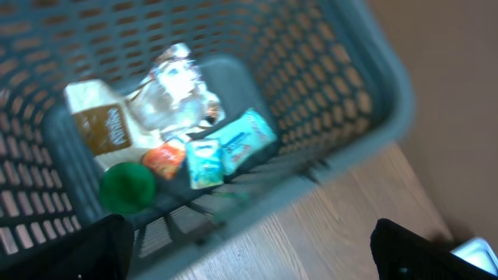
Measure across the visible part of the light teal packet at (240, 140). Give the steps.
Actual span ≈ 6.5 cm
Edges: (230, 124), (250, 155)
Span in pixels = √((250 - 230)² + (155 - 124)²) = 37 px
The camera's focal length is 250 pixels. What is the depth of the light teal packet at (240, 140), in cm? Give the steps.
Distance from the camera = focal length × actual span / span in pixels = 250 × 6.5 / 37 = 43.9 cm
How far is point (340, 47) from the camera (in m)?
0.309
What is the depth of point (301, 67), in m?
0.378
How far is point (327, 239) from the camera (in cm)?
50.6
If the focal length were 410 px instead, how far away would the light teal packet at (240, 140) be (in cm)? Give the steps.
Distance from the camera = focal length × actual span / span in pixels = 410 × 6.5 / 37 = 72.0 cm
